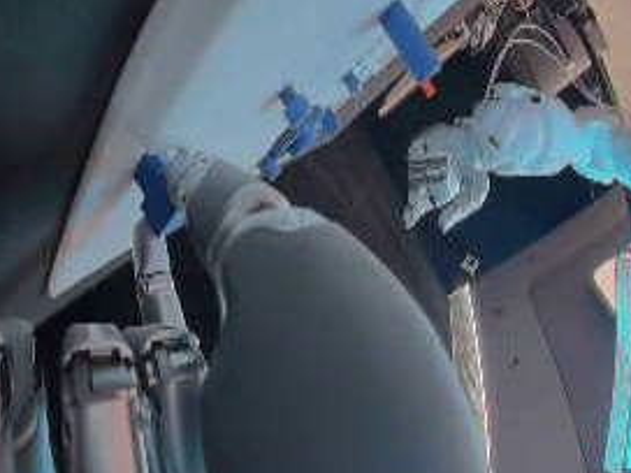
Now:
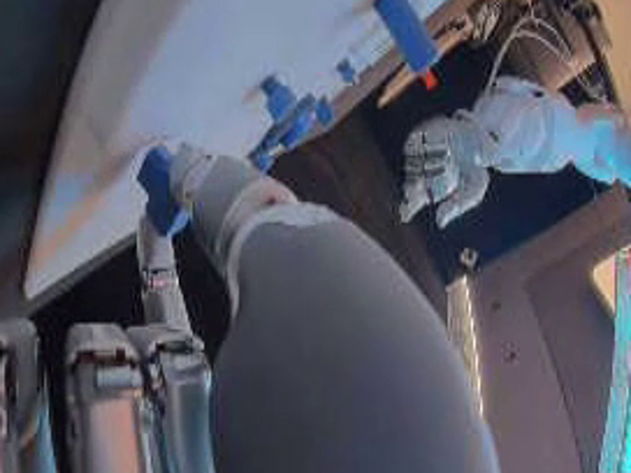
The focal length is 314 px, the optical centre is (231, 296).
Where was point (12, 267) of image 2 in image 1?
[37, 268]
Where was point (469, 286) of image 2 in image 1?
[471, 292]
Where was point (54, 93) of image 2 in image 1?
[93, 101]
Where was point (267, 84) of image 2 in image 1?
[285, 94]
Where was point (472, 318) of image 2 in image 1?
[474, 323]
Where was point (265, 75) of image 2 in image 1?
[283, 85]
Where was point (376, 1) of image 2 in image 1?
[381, 16]
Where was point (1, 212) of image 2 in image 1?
[33, 212]
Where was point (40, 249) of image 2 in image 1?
[65, 250]
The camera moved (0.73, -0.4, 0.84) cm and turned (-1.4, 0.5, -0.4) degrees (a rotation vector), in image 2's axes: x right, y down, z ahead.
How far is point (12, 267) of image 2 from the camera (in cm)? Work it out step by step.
Match in image 1: (37, 268)
Lens distortion: too large to triangulate
Estimated depth ~ 13.0 cm
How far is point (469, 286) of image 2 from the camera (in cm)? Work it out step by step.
Match in image 1: (471, 292)
Lens distortion: too large to triangulate
Estimated depth ~ 223.1 cm
